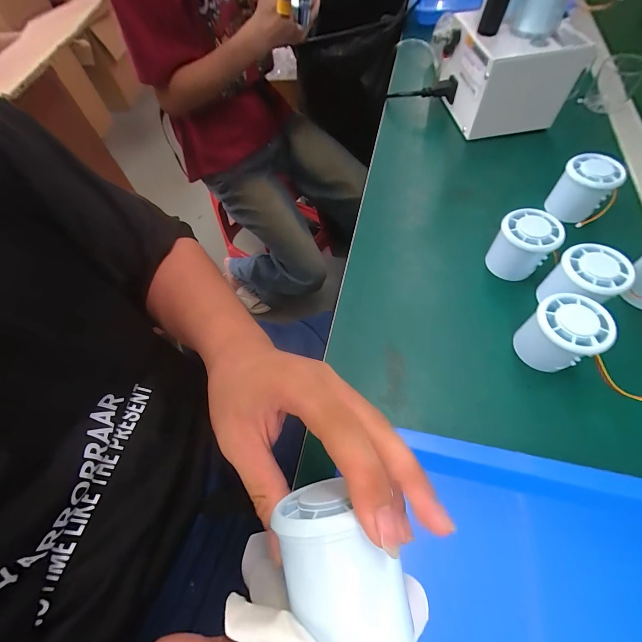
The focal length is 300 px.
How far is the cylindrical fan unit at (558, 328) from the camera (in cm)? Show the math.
Edges: (512, 337), (616, 337)
True size ≈ 9.5 cm
Apparent size = 616 - 512 = 104 px
Depth = focal length × true size / apparent size = 300 × 9.5 / 104 = 27.4 cm
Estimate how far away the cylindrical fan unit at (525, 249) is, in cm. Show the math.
Edges: (490, 272), (551, 215)
True size ≈ 9.1 cm
Apparent size = √((551 - 490)² + (272 - 215)²) = 83 px
Depth = focal length × true size / apparent size = 300 × 9.1 / 83 = 32.9 cm
